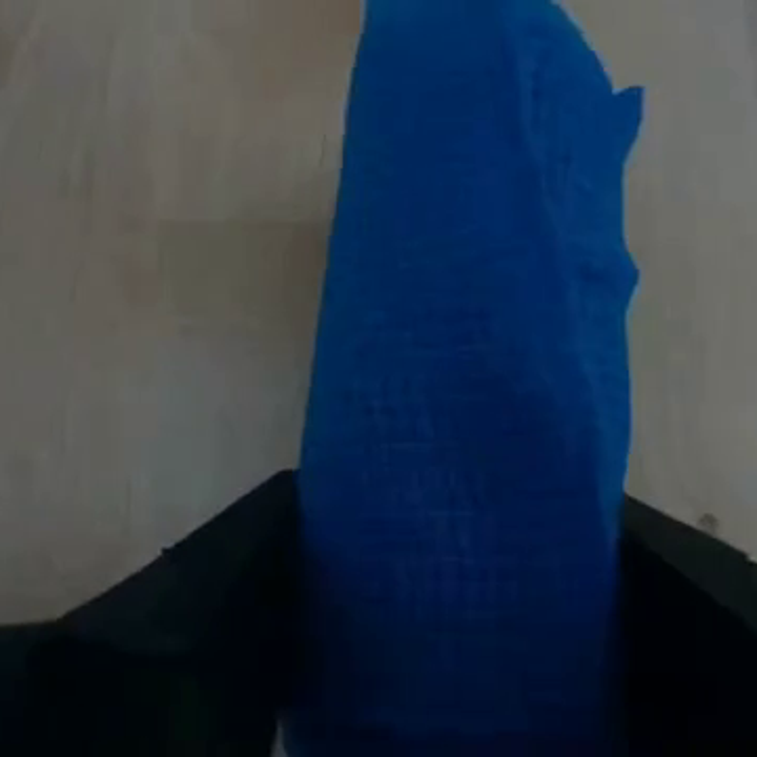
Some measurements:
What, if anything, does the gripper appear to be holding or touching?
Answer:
A piece of blue fabric-like material
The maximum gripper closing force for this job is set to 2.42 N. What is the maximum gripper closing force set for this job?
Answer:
The maximum gripper closing force is set to 2.42 N.
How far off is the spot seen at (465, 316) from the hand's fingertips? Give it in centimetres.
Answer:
3.9
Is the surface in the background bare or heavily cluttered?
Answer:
Bare
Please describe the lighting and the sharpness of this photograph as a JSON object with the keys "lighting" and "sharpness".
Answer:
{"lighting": "dim", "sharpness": "soft"}
